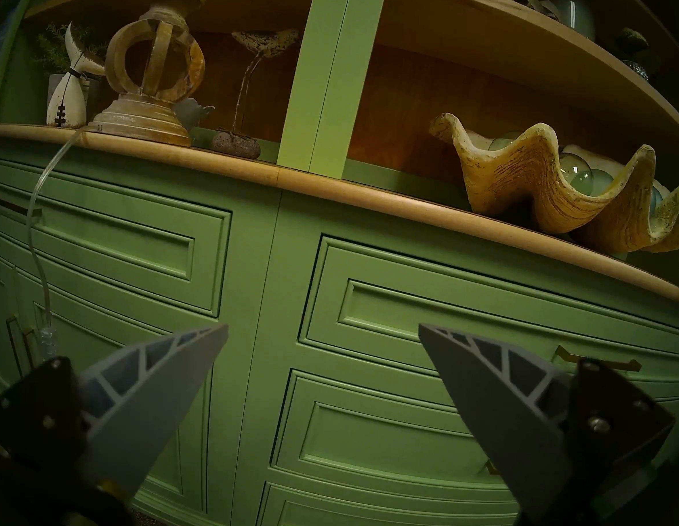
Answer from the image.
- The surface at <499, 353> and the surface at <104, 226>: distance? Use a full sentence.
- The surface at <499, 353> and the surface at <104, 226> sit about 43.1 centimetres from each other.
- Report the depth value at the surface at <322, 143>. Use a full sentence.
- Along the camera's viewing axis, the surface at <322, 143> is 40.1 centimetres out.
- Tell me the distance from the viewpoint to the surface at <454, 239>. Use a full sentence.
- The surface at <454, 239> lies at roughly 29.1 centimetres from the camera.
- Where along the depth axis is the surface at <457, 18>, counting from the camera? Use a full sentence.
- The camera depth at the surface at <457, 18> is 40.6 centimetres.
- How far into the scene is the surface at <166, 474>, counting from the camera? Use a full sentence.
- The surface at <166, 474> sits 45.8 centimetres from the camera.
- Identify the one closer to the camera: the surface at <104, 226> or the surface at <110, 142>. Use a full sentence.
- Comparing how far the surface at <104, 226> and the surface at <110, 142> are from the camera, the nearer is the surface at <110, 142>.
